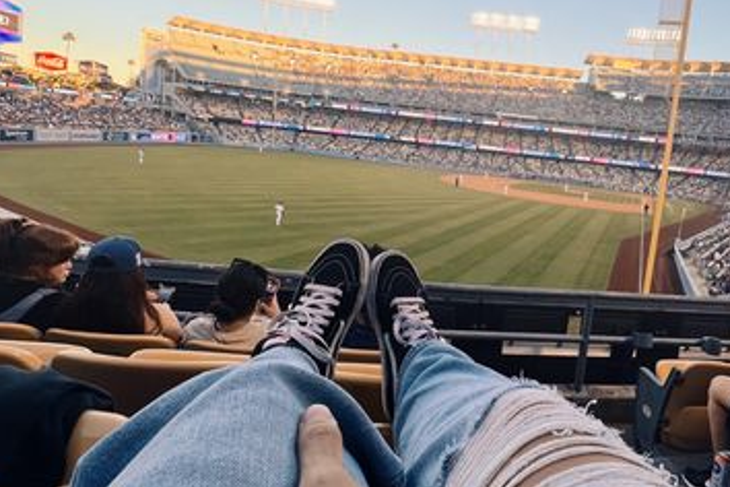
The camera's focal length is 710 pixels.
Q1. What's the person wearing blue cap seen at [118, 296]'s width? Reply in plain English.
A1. For the person wearing blue cap seen at [118, 296], the width is 0.42 meters.

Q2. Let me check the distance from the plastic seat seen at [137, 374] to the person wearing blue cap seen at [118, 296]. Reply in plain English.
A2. Taking depth into account, the plastic seat seen at [137, 374] and the person wearing blue cap seen at [118, 296] are 0.81 meters apart.

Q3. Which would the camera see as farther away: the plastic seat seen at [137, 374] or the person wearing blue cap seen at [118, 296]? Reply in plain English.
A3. Of the pair the plastic seat seen at [137, 374] and the person wearing blue cap seen at [118, 296], the one farther out is the person wearing blue cap.

